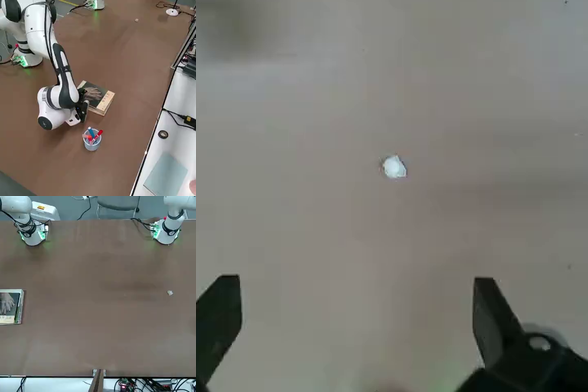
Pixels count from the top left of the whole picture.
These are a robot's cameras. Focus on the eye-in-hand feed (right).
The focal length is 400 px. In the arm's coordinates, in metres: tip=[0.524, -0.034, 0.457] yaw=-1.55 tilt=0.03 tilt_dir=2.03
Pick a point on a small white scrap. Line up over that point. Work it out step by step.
Small white scrap: at (395, 169)
Going straight down, the gripper lands at: (388, 146)
Error right in the image ≈ 0.011 m
Error up in the image ≈ -0.035 m
Image right, in the arm's axes = (cos(yaw), sin(yaw)) = (cos(-1.55), sin(-1.55)) = (0.021, -1.000)
Image up, in the arm's axes = (-sin(yaw), cos(yaw)) = (1.000, 0.021)
Move = error right × image right + error up × image up = 0.011 × (0.021, -1.000) + (-0.035) × (1.000, 0.021) = (-0.035, -0.012) m
Goal = tip + move = (0.524, -0.034) + (-0.035, -0.012) = (0.489, -0.046) m
Length of the move = √((-0.035)² + (-0.012)²) = 0.037 m
Lined up before moving (within 0.02 m)? 0.037 ≥ 0.02, so no
